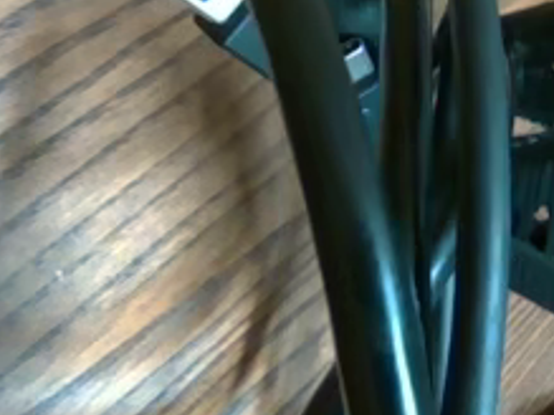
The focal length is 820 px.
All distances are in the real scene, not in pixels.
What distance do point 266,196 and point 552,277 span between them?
8.3cm

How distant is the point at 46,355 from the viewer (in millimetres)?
170

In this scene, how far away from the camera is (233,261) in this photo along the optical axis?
7.67 inches

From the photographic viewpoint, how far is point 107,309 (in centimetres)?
17.7

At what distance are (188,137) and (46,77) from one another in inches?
1.29

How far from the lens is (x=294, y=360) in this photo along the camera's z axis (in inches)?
8.32

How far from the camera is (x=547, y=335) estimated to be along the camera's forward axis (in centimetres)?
29.0

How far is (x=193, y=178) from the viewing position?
0.608ft

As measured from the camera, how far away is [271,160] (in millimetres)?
198

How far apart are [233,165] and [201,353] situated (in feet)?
0.139

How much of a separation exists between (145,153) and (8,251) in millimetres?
32

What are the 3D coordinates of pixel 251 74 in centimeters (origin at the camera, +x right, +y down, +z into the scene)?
(-0.5, -3.0, 19.1)

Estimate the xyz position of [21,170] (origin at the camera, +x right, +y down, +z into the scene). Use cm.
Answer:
(-4.5, -0.7, 16.2)

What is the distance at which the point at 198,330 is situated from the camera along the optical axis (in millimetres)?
191

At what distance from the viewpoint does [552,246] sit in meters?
0.132

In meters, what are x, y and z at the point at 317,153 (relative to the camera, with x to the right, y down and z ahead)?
(0.003, -0.004, 0.064)

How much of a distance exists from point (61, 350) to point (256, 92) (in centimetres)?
6.8
